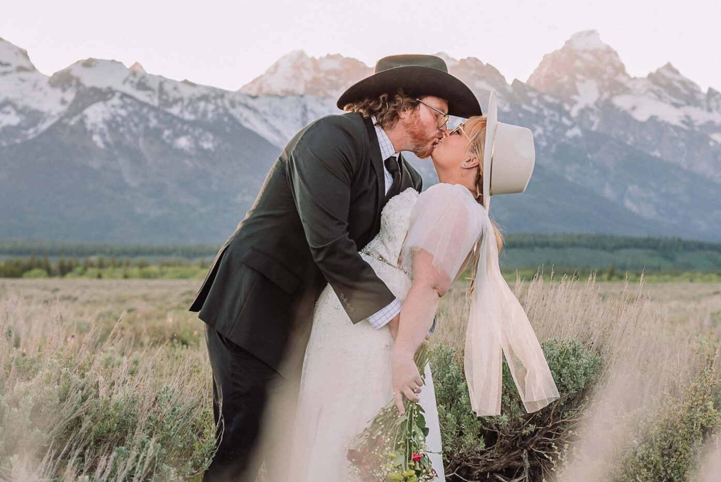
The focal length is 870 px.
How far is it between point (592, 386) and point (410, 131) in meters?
2.56

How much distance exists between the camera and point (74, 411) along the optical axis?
4.06 metres

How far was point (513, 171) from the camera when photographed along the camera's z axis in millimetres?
3589

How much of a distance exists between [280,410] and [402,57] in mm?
1619

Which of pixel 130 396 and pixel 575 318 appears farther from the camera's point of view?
pixel 575 318

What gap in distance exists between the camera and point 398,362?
3471mm

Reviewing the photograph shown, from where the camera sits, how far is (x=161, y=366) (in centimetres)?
563

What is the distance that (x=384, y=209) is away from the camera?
3.69 m

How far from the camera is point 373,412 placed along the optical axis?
365 centimetres

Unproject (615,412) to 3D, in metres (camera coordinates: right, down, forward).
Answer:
(1.37, 0.93, 4.83)

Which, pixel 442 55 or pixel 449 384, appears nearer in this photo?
pixel 442 55

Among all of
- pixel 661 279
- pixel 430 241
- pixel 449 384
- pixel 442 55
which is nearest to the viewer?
pixel 430 241

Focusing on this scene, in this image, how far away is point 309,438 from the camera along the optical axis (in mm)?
3703

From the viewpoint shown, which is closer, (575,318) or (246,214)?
(246,214)

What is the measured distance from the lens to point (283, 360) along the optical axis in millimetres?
3761

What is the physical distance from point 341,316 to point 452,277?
1.66 feet

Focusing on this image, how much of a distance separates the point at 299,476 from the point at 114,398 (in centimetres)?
105

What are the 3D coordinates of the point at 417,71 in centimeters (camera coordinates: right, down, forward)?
(22, -67, 355)

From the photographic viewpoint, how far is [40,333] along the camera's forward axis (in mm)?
5691

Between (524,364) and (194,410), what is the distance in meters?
1.89

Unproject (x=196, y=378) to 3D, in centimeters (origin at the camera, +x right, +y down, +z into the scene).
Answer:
(-107, 90, 561)

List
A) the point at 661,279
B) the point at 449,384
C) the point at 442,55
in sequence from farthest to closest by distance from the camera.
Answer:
the point at 661,279 > the point at 449,384 > the point at 442,55

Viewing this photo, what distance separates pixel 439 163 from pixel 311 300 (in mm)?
812
